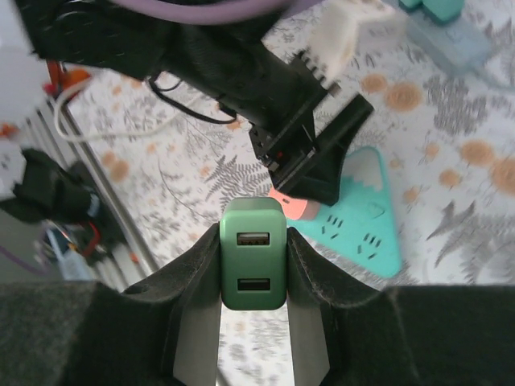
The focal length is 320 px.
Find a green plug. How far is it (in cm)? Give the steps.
Pixel: (253, 223)
Endpoints: (253, 198), (253, 310)
Size in the image = 310 − 198 = 112 px
True size ≈ 4.4 cm
Distance = focal length × true size ÷ size in the image = 320 × 4.4 ÷ 112 = 12.6 cm
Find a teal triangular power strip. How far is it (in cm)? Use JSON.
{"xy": [356, 227], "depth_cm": 32.3}
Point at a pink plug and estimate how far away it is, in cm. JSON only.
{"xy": [298, 209], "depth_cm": 31.0}
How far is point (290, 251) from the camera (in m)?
0.11
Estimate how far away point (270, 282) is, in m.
0.12
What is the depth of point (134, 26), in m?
0.18
